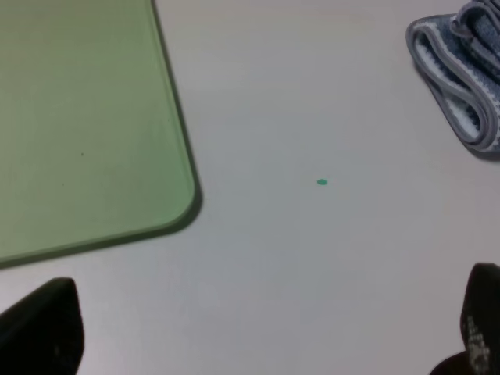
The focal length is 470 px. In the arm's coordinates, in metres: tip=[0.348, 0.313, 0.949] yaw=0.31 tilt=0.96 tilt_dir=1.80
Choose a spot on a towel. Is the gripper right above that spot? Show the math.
Towel: at (461, 70)
Going straight down, the gripper lands: below the image
Offset right in the image ≈ 0.200 m
Offset up in the image ≈ 0.271 m
Image right, in the arm's axes = (cos(yaw), sin(yaw)) = (cos(0.31), sin(0.31)) = (0.952, 0.305)
Image up, in the arm's axes = (-sin(yaw), cos(yaw)) = (-0.305, 0.952)
Move = offset right × image right + offset up × image up = 0.200 × (0.952, 0.305) + 0.271 × (-0.305, 0.952) = (0.108, 0.319) m
Goal = tip + move = (0.348, 0.313) + (0.108, 0.319) = (0.456, 0.632) m
Length of the move = √(0.108² + 0.319²) = 0.337 m
Lined up (within 0.02 m)? 0.337 ≥ 0.02, so no
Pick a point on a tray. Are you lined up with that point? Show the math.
Tray: at (79, 117)
Going straight down, the gripper lands: below the image
Offset right in the image ≈ -0.132 m
Offset up in the image ≈ 0.234 m
Image right, in the arm's axes = (cos(yaw), sin(yaw)) = (cos(0.31), sin(0.31)) = (0.952, 0.305)
Image up, in the arm's axes = (-sin(yaw), cos(yaw)) = (-0.305, 0.952)
Move = offset right × image right + offset up × image up = -0.132 × (0.952, 0.305) + 0.234 × (-0.305, 0.952) = (-0.197, 0.183) m
Goal = tip + move = (0.348, 0.313) + (-0.197, 0.183) = (0.151, 0.496) m
Length of the move = √((-0.197)² + 0.183²) = 0.269 m
Lined up (within 0.02 m)? 0.269 ≥ 0.02, so no
